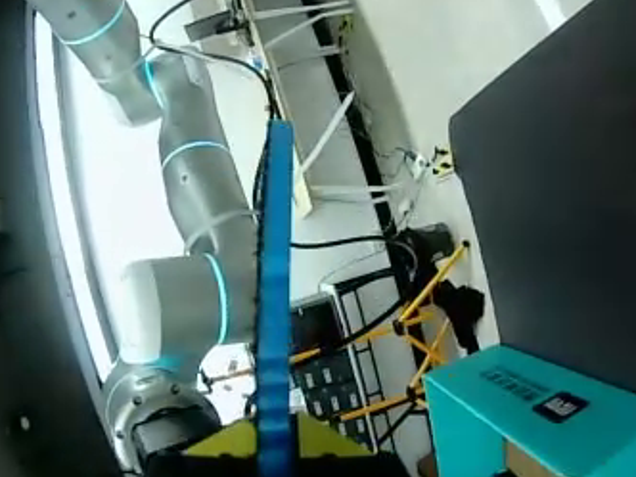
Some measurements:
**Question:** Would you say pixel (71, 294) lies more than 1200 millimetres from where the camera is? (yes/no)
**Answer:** Yes

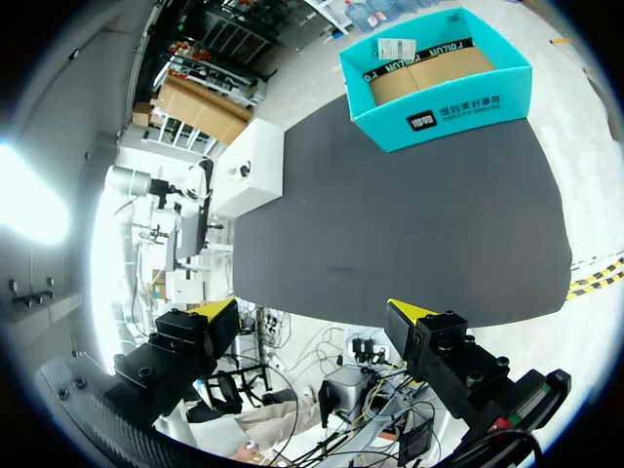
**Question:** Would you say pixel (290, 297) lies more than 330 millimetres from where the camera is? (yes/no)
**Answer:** Yes

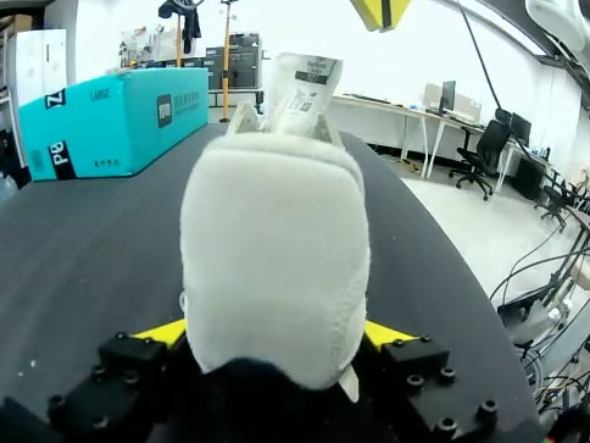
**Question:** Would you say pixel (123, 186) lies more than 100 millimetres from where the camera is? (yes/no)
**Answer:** Yes

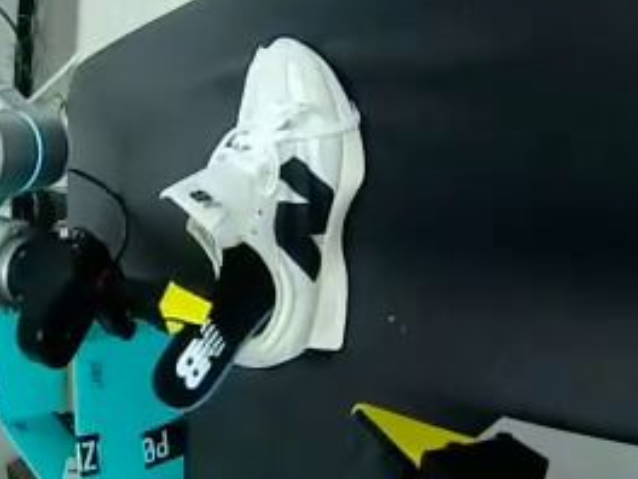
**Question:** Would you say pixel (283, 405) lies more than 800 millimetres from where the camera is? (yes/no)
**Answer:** No

